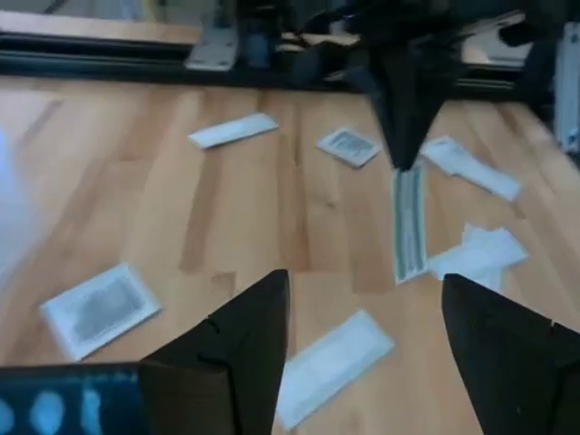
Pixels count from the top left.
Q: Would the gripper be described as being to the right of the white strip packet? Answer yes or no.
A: Yes.
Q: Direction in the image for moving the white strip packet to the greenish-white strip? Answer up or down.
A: Up.
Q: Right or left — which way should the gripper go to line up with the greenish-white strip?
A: Right.
